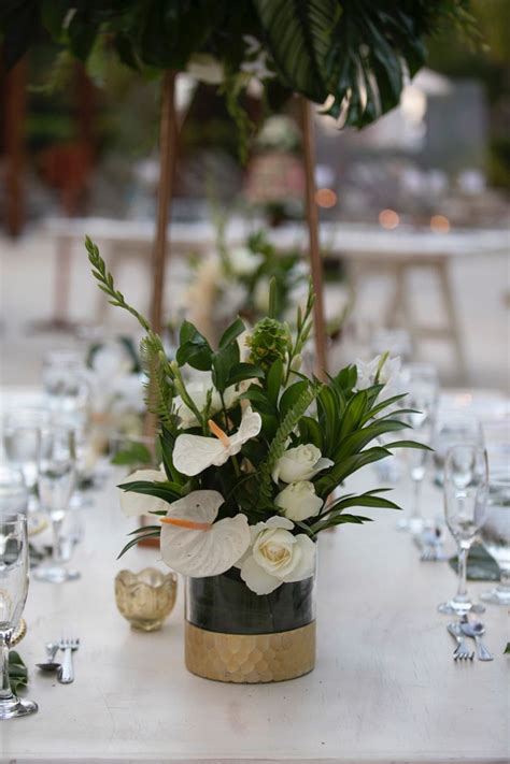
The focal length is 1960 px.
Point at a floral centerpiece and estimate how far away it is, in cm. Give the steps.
Pixel: (251, 481)
Edges: (251, 678), (273, 285)
Size in pixels = sqrt((273 - 251)^2 + (678 - 285)^2) = 394 px
True size: about 43.2 cm
Distance = focal length * true size / size in pixels = 1960 * 43.2 / 394 = 214.9 cm
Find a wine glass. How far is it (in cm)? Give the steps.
Pixel: (464, 513)
Edges: (459, 614), (468, 444)
Size in pixels = sqrt((468 - 459)^2 + (614 - 444)^2) = 170 px
True size: about 20.9 cm
Distance = focal length * true size / size in pixels = 1960 * 20.9 / 170 = 241.0 cm
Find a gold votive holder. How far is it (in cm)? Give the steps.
Pixel: (145, 596)
Edges: (133, 628), (156, 568)
Size in pixels = sqrt((156 - 133)^2 + (628 - 568)^2) = 64 px
True size: about 7.6 cm
Distance = focal length * true size / size in pixels = 1960 * 7.6 / 64 = 232.8 cm
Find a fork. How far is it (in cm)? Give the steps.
Pixel: (67, 660)
Edges: (65, 683), (69, 639)
Size in pixels = sqrt((69 - 65)^2 + (683 - 639)^2) = 44 px
True size: about 5.0 cm
Distance = focal length * true size / size in pixels = 1960 * 5.0 / 44 = 222.7 cm
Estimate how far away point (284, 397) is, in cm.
214.1
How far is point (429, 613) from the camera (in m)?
2.446
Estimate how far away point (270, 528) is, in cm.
211.6
